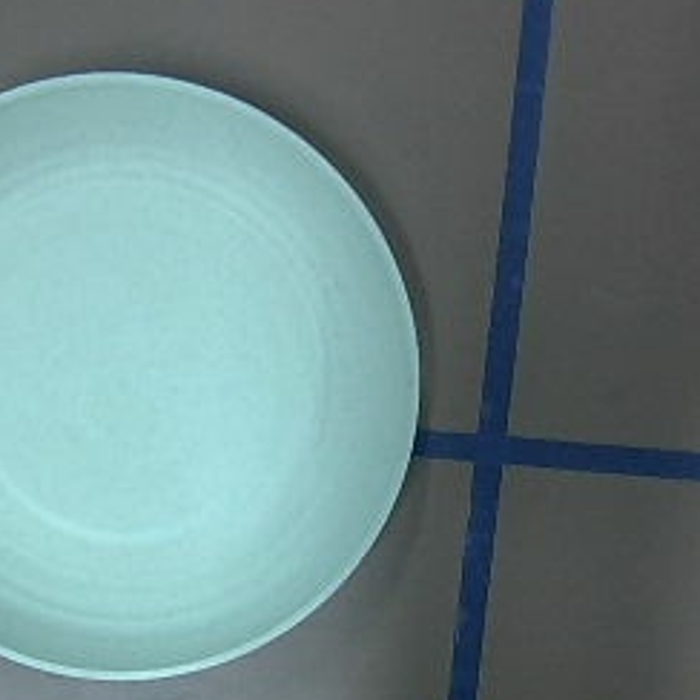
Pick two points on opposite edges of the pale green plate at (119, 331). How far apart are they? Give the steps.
Real size ≈ 20.1 cm
Edges: (116, 73), (116, 675)
Size in pixels = 675 - 73 = 602 px
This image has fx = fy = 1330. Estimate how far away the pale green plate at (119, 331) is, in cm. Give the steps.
Distance = focal length * real size / size in pixels = 1330 * 20.1 / 602 = 44.4 cm
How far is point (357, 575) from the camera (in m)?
0.471
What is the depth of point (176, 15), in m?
0.446
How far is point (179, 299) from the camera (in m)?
0.456
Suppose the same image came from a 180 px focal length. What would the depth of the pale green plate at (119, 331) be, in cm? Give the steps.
Distance = focal length * real size / size in pixels = 180 * 20.1 / 602 = 6.0 cm
